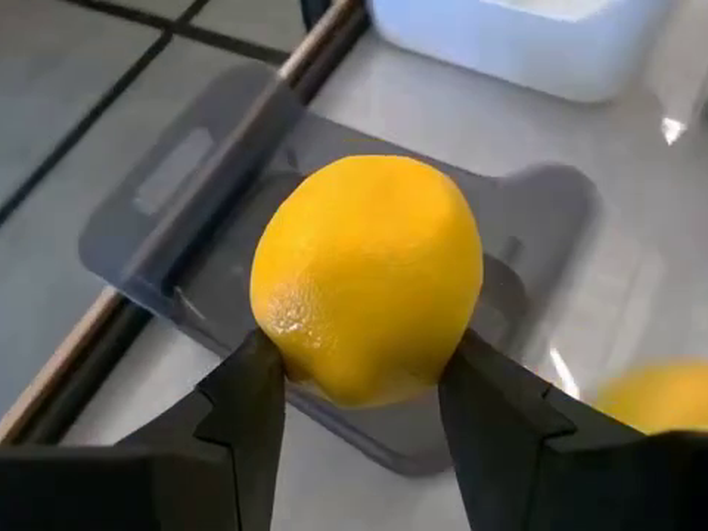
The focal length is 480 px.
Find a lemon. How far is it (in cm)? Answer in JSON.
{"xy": [365, 288], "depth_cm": 8.5}
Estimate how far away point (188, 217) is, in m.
0.260
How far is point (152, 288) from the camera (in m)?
0.266
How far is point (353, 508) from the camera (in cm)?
22.3
